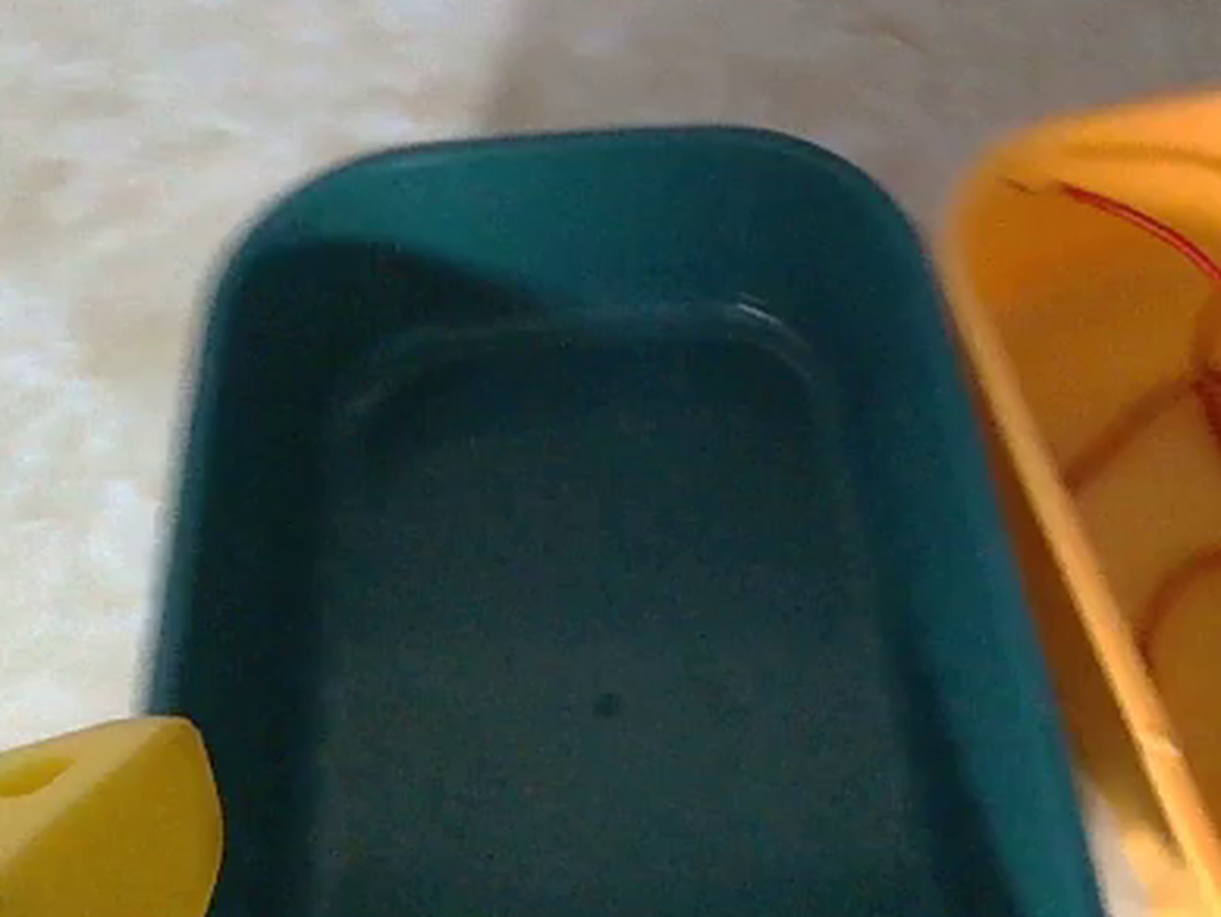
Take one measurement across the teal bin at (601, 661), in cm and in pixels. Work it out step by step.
Physical size ≈ 16.2 cm
Edges: (164, 606), (1021, 606)
Size in pixels = 1021 - 164 = 857 px
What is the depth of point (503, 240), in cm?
31.9
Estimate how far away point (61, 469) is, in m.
0.318
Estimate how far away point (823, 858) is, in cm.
26.8
